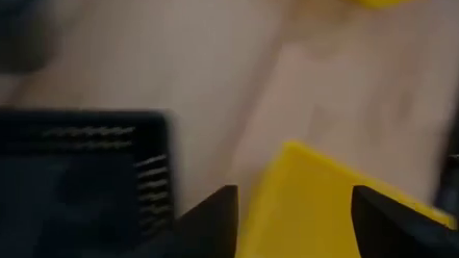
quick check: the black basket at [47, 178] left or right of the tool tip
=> Left
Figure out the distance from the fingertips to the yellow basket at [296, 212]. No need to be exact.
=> 6 inches
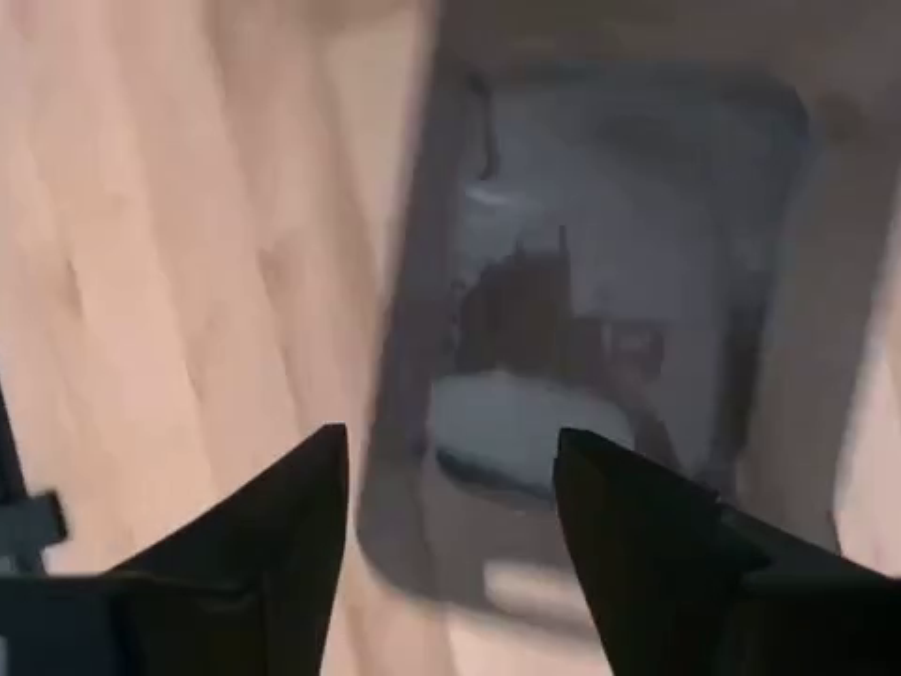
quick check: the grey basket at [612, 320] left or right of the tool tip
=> Right
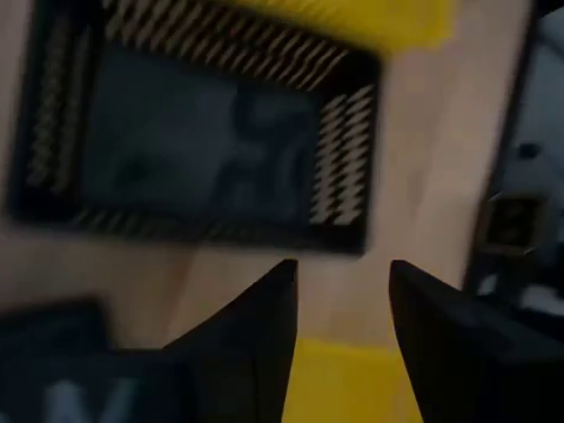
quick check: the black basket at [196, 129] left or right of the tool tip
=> Left
